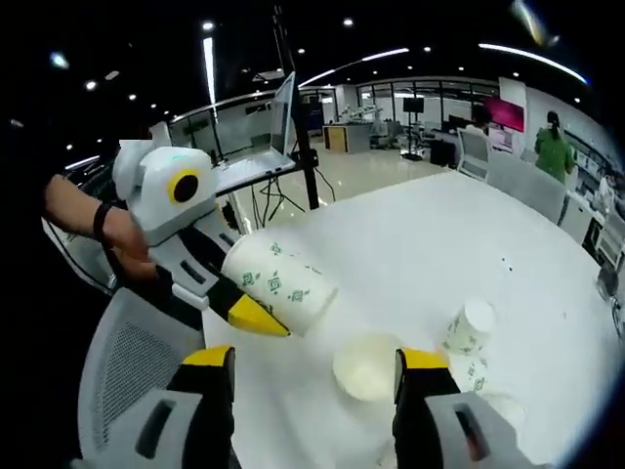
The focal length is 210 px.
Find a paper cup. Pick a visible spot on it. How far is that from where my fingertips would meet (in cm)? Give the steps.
Where the fingertips would meet: at (330, 334), depth ≈ 12.8 cm
Paper cup: at (291, 288), depth ≈ 14.5 cm
Forward = object depth - fingertip depth = 14.5 - 12.8 = 1.7 cm
Right of the fingertips ≈ -2.7 cm
Down from the fingertips ≈ -2.8 cm
Distance = sqrt(forward^2 + right^2 + down^2) = sqrt(1.7^2 + (-2.7)^2 + (-2.8)^2) = 4.2 cm
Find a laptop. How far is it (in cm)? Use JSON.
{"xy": [237, 175], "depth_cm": 53.9}
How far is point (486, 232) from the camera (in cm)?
41.7
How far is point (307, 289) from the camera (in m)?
0.144
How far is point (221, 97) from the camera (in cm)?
395.0
